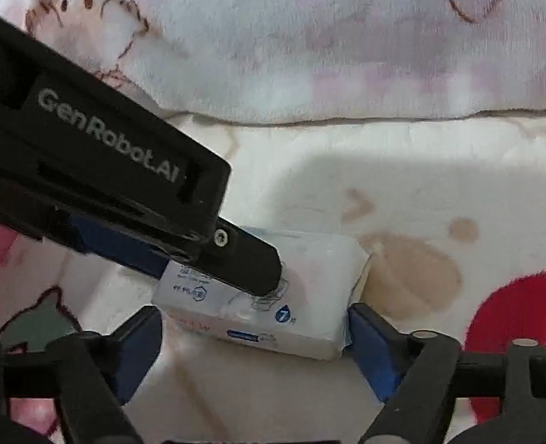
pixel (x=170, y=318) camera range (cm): 18
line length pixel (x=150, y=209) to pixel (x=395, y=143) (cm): 15
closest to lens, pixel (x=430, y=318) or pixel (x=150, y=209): pixel (x=150, y=209)
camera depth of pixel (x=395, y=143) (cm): 21
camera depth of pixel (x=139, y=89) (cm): 25
